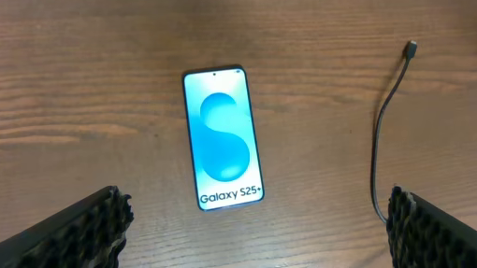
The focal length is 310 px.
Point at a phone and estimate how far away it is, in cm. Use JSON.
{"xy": [226, 165], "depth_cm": 34.4}
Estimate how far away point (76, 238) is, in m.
0.077
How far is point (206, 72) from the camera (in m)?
0.360
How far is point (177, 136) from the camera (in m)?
0.347
